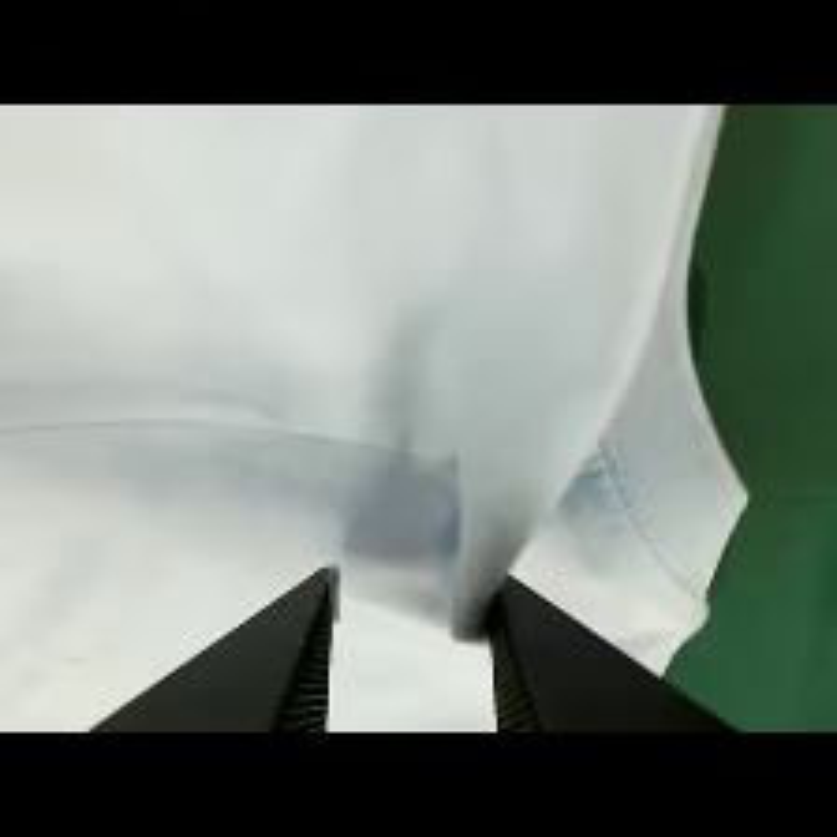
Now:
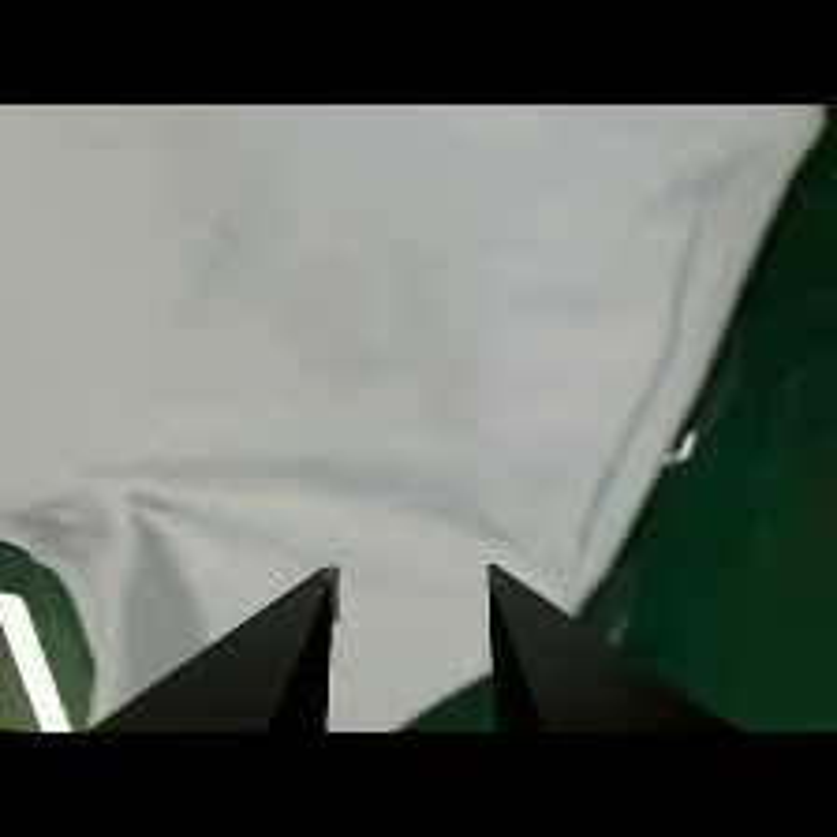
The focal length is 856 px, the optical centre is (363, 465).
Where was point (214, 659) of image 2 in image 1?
on the gripper
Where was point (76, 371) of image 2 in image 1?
out of view
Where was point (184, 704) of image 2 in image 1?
on the gripper
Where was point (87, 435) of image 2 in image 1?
out of view
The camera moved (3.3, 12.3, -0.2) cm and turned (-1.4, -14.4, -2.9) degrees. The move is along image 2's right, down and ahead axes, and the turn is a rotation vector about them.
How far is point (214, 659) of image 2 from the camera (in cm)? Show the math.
In image 1: it moves with the camera, so can't triangulate
Depth by eye ≈ 12.3 cm
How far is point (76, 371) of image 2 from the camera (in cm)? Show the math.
In image 1: out of view, so can't triangulate
Depth by eye ≈ 33.7 cm
